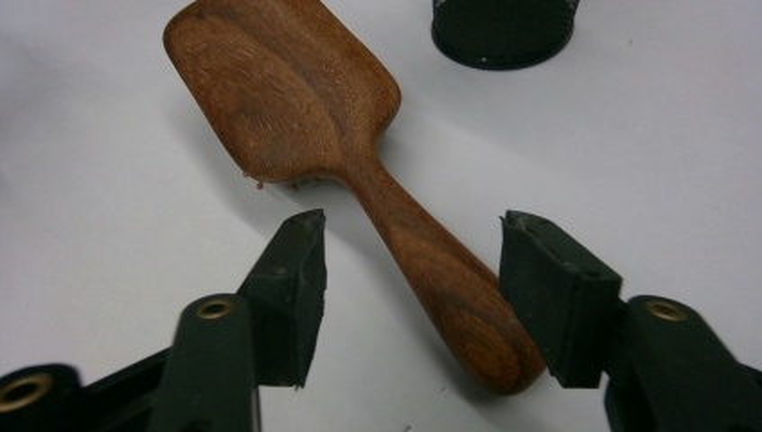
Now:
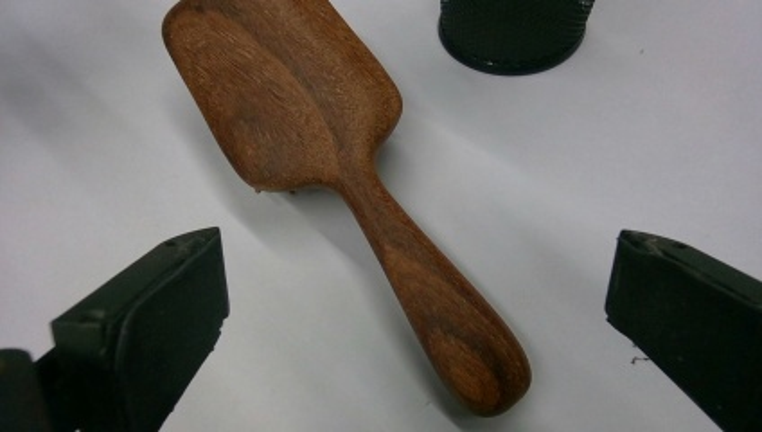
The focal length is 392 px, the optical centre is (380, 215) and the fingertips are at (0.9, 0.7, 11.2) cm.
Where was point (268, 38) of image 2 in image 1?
[267, 38]
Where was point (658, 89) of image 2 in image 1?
[650, 76]
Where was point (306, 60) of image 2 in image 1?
[305, 55]
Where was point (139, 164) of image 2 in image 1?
[138, 171]
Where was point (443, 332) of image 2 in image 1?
[455, 307]
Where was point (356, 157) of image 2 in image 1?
[358, 143]
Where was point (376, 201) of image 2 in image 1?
[379, 184]
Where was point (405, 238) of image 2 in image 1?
[411, 218]
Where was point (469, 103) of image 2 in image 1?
[465, 97]
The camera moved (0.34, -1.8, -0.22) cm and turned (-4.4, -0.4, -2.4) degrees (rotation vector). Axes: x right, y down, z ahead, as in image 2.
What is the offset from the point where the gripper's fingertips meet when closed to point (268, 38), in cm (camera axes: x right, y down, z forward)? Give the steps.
Match in image 1: (267, 38)
Lens distortion: small
With the camera's turn undone = (267, 38) rotated by (4.4, 0.4, 2.4) degrees = (274, -4)
Parallax in y = -4 − 38 = -42 px
Pixels from centre = -4 − 215 = -219 px
Depth = (focal length × move down − pixels from centre × move ahead) ÷ parallax = (392 × (-1.8) − (-219) × (-0.22)) ÷ (-42) = (-705.6 − 48.18) ÷ (-42) = -753.78 ÷ (-42) = 17.9 cm
Right of the camera = (x − centre x) × depth ÷ focal length = (268 − 380) × 17.9 ÷ 392 = -5.1 cm
Down from the camera = (y − centre y) × depth ÷ focal length = (38 − 215) × 17.9 ÷ 392 = -8.1 cm
Offset = (right, down, depth) − fingertips = (-5.1, -8.1, 17.9) − (0.9, 0.7, 11.2) = (-6.0, -8.8, 6.7) cm
Would closing now pinch that exact spot? no
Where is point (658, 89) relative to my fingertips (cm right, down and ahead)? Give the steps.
Match in image 1: (650, 76)
Lens distortion: small
With the camera's turn undone = (650, 76) rotated by (4.4, 0.4, 2.4) degrees = (669, 52)
Parallax in y = 52 − 89 = -37 px
Pixels from centre = 52 − 215 = -163 px
Depth = (focal length × move down − pixels from centre × move ahead) ÷ parallax = (392 × (-1.8) − (-163) × (-0.22)) ÷ (-37) = (-705.6 − 35.86) ÷ (-37) = -741.46 ÷ (-37) = 20.0 cm
Right of the camera = (x − centre x) × depth ÷ focal length = (658 − 380) × 20.0 ÷ 392 = 14.2 cm
Down from the camera = (y − centre y) × depth ÷ focal length = (89 − 215) × 20.0 ÷ 392 = -6.4 cm
Offset = (right, down, depth) − fingertips = (14.2, -6.4, 20.0) − (0.9, 0.7, 11.2) = (13.3, -7.1, 8.8) cm
Would closing now pinch that exact spot? no
